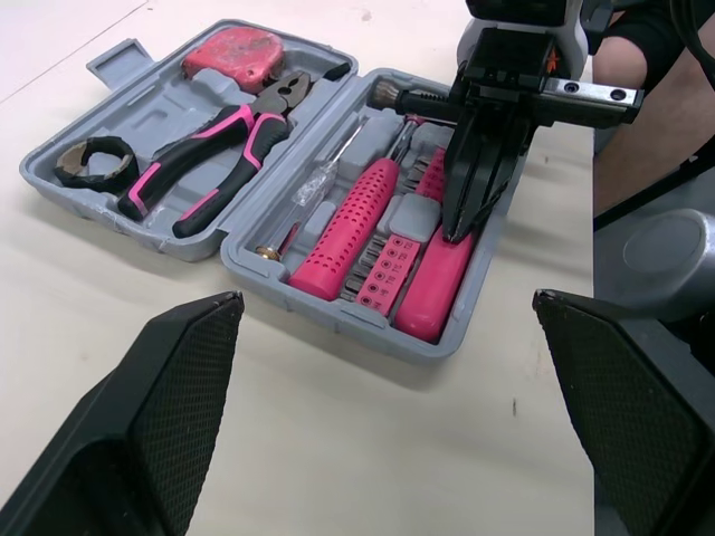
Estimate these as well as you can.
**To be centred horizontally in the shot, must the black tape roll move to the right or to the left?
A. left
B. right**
B

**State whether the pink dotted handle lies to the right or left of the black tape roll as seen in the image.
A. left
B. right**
B

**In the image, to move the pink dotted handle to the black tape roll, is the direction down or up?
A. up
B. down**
A

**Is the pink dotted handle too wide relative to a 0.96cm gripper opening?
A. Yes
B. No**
A

